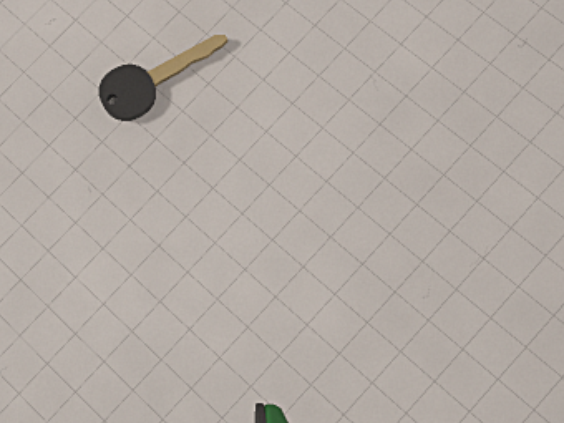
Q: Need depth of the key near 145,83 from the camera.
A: 30 centimetres
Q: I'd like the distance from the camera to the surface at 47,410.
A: 27 centimetres
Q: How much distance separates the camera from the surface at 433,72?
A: 31 centimetres
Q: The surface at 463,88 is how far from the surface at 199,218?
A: 11 centimetres
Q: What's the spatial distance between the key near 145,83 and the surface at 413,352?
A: 14 centimetres
